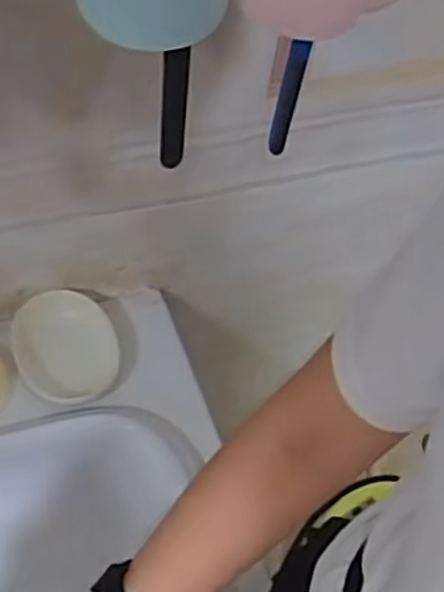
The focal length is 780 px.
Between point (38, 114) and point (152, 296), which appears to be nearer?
point (38, 114)

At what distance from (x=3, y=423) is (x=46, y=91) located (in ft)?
0.961

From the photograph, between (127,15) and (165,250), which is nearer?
(127,15)

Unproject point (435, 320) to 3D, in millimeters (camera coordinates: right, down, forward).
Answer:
(86, 10, 331)

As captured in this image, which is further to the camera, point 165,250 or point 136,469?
point 165,250

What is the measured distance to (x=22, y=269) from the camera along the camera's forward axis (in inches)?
28.36

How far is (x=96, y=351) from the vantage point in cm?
77.4

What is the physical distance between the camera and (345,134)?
2.353ft

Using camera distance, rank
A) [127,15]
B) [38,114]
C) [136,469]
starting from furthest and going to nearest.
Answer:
[136,469], [38,114], [127,15]

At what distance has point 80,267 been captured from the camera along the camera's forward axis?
2.446ft

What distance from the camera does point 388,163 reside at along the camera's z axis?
0.771 meters

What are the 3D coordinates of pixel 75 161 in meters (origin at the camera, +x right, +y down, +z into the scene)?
(-0.122, -0.111, 0.644)

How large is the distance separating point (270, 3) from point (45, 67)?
0.698 feet

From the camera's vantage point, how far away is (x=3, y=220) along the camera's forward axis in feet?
2.170

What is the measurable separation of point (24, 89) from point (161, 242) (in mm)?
227

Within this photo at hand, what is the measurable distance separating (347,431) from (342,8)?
0.227 meters

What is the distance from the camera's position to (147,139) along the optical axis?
64.9 centimetres

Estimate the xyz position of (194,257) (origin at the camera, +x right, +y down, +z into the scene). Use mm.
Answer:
(-29, -38, 789)

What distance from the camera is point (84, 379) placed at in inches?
30.72

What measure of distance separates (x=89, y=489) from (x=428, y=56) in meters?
0.462

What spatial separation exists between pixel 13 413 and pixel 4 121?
0.863 feet

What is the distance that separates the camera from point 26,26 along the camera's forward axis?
0.539m

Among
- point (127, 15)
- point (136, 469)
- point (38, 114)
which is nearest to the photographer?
point (127, 15)
